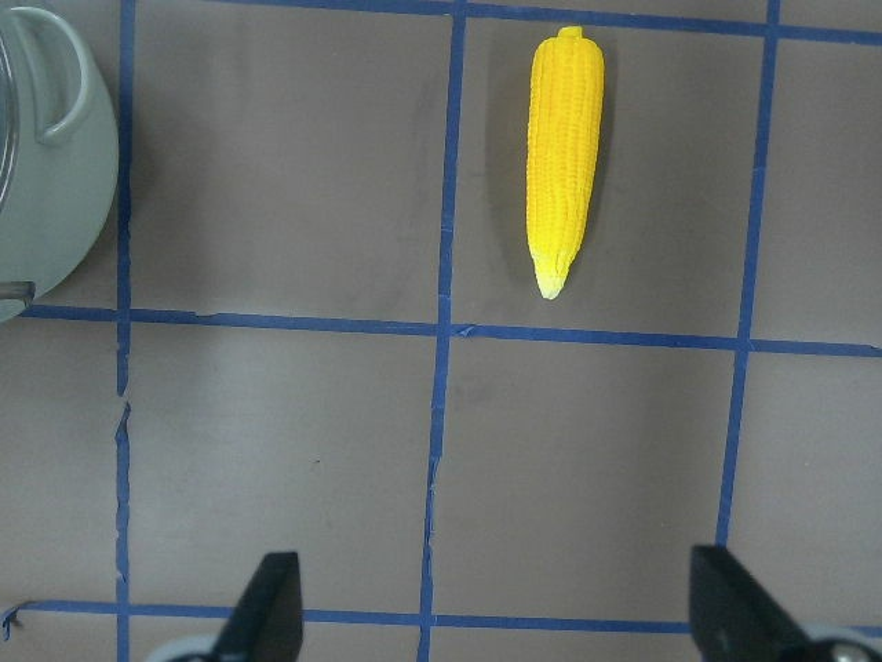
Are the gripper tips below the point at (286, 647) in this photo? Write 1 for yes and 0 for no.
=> 0.
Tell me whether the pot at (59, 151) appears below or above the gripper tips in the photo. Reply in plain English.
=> The pot at (59, 151) appears above the gripper tips in the photo.
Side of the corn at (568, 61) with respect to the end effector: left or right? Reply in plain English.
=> Hmm, right.
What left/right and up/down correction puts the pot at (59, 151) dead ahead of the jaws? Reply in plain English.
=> Move 9.3 inches left and 5.5 inches up.
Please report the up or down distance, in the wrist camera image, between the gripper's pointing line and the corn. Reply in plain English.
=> A correction of 8.4 inches up.
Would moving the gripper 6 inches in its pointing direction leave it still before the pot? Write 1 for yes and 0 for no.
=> 1
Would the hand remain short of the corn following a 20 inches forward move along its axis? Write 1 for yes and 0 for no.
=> 0
